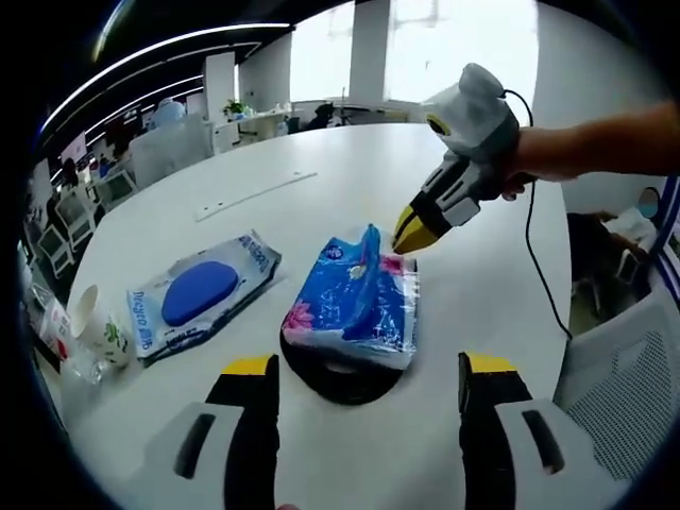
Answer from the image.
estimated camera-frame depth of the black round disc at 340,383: 15.8 cm
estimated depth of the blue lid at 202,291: 20.9 cm
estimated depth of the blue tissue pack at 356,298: 17.9 cm
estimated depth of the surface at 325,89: 273.5 cm
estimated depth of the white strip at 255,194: 41.3 cm
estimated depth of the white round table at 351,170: 51.5 cm
